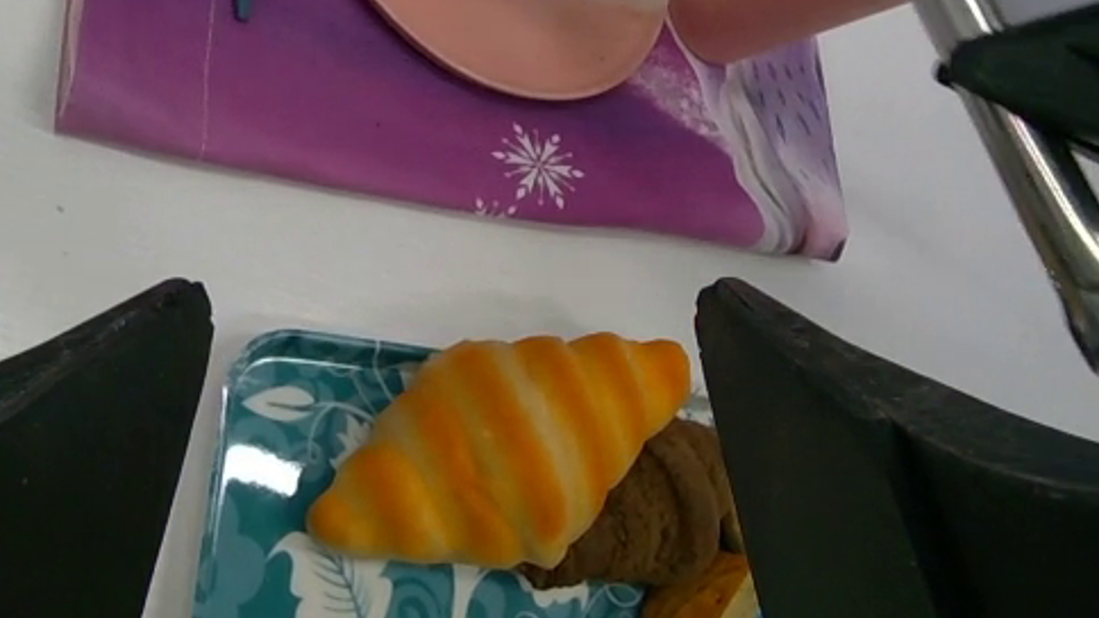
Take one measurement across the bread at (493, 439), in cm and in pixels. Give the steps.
True size ≈ 7.7 cm
Opposite edges: (414, 379), (595, 517)
Apparent size = √((595 − 414)² + (517 − 379)²) = 228 px
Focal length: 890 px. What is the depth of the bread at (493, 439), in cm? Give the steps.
Distance from the camera = focal length × true size ÷ apparent size = 890 × 7.7 ÷ 228 = 30.1 cm
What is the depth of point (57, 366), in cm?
10.2
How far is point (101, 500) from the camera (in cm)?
10.8
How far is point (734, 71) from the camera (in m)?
0.510
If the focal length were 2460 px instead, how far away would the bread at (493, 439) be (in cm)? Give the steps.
Distance from the camera = focal length × true size ÷ apparent size = 2460 × 7.7 ÷ 228 = 83.1 cm
